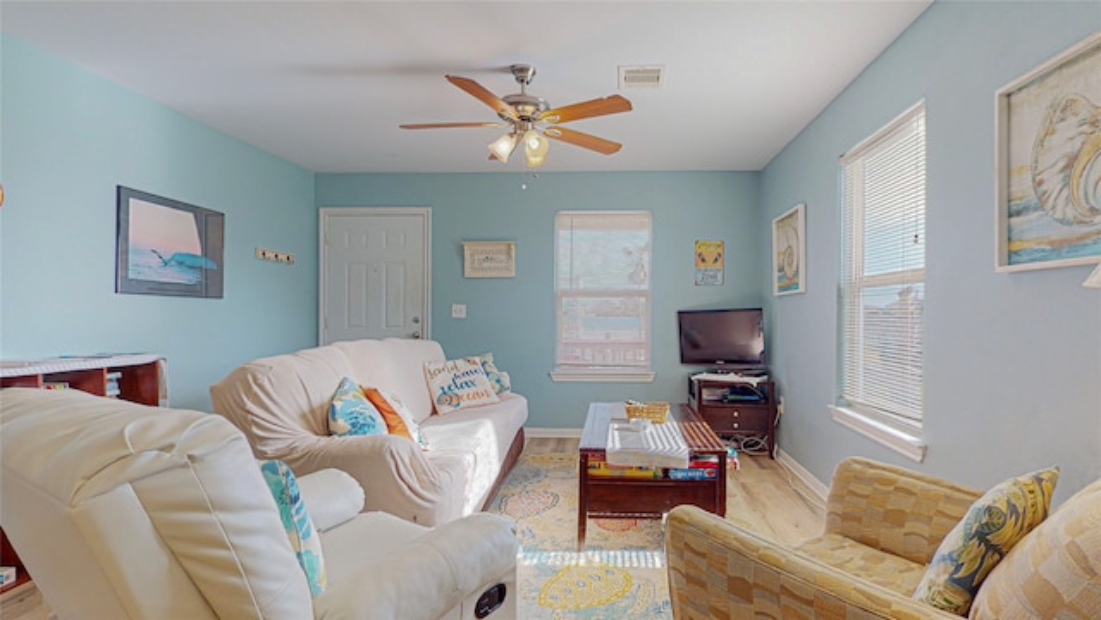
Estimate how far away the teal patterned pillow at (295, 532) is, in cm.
104.3
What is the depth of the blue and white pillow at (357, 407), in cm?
227.1
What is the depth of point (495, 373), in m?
3.92
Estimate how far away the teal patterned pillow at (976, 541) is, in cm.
99.4
